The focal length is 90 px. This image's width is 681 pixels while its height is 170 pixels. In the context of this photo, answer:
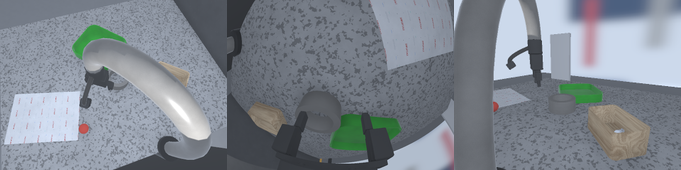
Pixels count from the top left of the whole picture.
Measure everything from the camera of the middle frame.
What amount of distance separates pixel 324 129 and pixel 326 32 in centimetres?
21.7

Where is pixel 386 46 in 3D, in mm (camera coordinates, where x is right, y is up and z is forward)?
(86, 72, 143)

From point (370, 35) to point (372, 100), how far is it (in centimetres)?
14.8

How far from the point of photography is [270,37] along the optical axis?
133 mm

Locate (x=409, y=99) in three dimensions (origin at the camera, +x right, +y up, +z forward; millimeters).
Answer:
(203, -42, 208)

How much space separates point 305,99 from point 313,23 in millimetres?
149

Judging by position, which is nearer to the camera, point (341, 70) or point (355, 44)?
point (355, 44)

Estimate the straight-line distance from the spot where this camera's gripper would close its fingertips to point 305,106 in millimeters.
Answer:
86

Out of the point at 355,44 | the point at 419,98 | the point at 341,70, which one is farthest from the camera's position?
the point at 419,98

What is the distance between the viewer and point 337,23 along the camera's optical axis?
0.419 feet

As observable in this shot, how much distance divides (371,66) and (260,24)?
269 millimetres

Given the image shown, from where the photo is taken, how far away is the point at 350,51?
153 mm

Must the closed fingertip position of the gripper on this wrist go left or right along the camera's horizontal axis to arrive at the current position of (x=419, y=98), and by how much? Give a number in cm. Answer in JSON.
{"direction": "right", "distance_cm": 25.9}

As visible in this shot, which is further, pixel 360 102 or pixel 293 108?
pixel 293 108

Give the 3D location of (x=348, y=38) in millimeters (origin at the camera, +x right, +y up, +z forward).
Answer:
(14, 80, 141)

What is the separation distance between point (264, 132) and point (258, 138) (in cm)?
5.8

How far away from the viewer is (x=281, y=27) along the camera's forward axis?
12.6 cm

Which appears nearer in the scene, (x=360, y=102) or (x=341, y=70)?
(x=341, y=70)

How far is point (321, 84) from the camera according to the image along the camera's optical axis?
191mm

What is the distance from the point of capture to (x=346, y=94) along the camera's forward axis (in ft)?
0.665

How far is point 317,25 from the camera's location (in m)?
0.129

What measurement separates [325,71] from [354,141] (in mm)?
328

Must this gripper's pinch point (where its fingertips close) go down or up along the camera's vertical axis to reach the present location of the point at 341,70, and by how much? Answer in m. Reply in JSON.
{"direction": "up", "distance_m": 0.065}

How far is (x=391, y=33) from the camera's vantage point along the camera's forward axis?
0.422 ft

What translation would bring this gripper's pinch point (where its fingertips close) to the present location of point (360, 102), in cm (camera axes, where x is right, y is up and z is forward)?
(5.6, -0.7, 11.5)

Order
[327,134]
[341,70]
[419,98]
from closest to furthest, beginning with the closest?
[341,70] → [419,98] → [327,134]

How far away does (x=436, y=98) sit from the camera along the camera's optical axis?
208 mm
